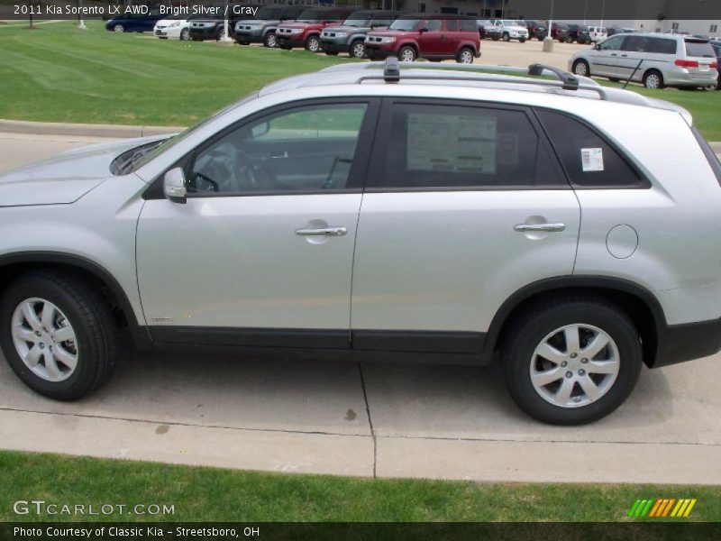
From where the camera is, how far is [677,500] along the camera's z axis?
3449 mm

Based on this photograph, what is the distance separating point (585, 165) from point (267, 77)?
15077 millimetres

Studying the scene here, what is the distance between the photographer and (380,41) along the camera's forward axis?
26188 millimetres

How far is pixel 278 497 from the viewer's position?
336 centimetres

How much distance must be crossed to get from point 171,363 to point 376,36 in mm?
23480

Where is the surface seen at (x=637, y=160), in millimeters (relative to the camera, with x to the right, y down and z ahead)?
(1352, -539, 3760)

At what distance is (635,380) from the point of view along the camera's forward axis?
396 cm

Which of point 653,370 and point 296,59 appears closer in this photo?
point 653,370

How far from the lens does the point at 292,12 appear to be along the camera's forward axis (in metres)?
34.4

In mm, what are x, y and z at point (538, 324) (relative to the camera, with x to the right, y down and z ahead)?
(879, 265, 3805)

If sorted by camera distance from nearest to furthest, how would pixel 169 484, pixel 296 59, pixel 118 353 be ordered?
pixel 169 484
pixel 118 353
pixel 296 59

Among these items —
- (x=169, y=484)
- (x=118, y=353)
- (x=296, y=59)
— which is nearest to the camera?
(x=169, y=484)

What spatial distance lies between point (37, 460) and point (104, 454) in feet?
0.96

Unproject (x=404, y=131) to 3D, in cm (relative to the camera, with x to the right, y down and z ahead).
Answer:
(22, -69, 383)

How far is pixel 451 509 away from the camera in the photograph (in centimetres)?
331

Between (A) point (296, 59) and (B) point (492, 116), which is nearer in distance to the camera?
(B) point (492, 116)

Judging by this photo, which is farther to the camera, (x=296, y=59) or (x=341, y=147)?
(x=296, y=59)

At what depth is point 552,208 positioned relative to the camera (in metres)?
3.69

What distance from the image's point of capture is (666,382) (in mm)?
4609

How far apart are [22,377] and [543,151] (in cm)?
296

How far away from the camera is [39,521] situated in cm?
315

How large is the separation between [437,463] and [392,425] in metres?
0.41

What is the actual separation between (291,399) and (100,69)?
54.3ft
